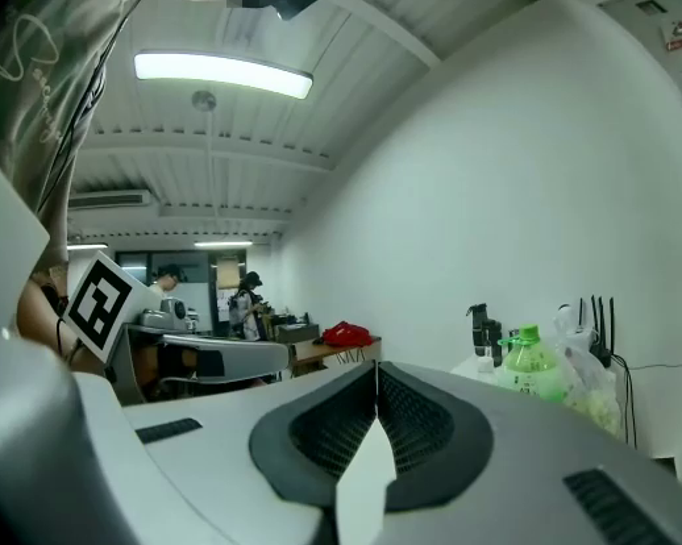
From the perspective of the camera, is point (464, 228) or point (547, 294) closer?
point (547, 294)

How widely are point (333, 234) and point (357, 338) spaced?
4.103 feet

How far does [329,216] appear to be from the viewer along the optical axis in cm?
244.7

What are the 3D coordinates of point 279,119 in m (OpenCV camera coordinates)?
(-0.667, -1.512, 1.688)

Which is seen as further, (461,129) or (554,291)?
(461,129)

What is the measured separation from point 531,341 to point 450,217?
994 millimetres

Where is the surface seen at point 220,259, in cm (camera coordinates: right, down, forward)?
(-293.5, -28.1, 460.1)

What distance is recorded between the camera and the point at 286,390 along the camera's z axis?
0.240 ft

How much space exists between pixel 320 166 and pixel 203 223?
120.92 inches

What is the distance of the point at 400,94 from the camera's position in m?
1.272

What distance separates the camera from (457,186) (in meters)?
0.966

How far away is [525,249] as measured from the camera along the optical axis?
0.672 metres

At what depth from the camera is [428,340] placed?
123.6cm

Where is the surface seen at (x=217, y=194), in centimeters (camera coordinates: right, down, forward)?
(-203.5, -123.4, 294.0)

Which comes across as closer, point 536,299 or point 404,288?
point 536,299

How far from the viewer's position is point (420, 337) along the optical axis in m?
1.296

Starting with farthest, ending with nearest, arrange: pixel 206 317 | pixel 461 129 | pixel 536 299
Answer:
pixel 206 317
pixel 461 129
pixel 536 299

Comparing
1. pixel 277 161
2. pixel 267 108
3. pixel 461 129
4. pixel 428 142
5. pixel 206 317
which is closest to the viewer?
pixel 461 129

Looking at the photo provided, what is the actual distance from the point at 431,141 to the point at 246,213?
345.2 centimetres

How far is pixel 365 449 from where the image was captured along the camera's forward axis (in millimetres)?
407

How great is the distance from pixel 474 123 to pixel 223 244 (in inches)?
187.36

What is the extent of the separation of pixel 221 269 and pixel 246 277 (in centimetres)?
244.1

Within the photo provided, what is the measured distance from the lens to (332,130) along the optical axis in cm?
189.7
